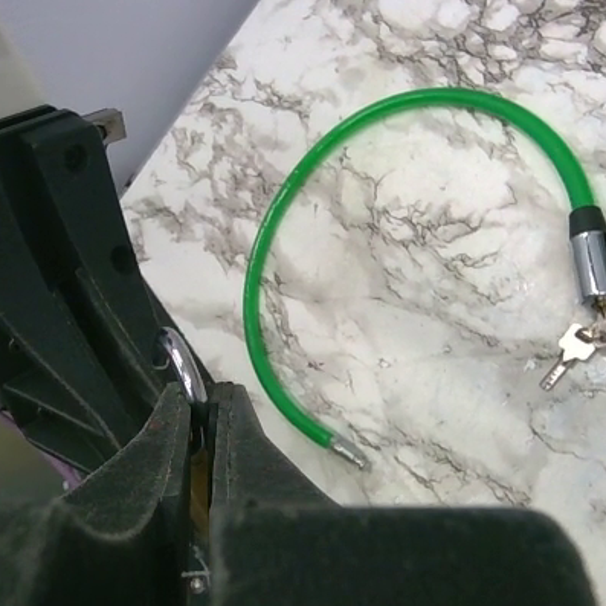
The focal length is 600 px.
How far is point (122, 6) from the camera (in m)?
0.633
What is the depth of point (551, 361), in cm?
34.4
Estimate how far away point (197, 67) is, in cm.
70.9
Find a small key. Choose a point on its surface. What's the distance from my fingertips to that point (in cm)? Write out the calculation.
Where the fingertips would meet: at (214, 397), depth ≈ 14.9 cm
Small key: at (577, 345), depth ≈ 33.4 cm
Forward = object depth - fingertip depth = 33.4 - 14.9 = 18.5 cm
Right of the fingertips ≈ 19.7 cm
Down from the fingertips ≈ -0.4 cm
Straight-line distance = √(forward² + right² + down²) = √(18.5² + 19.7² + (-0.4)²) = 27.0 cm
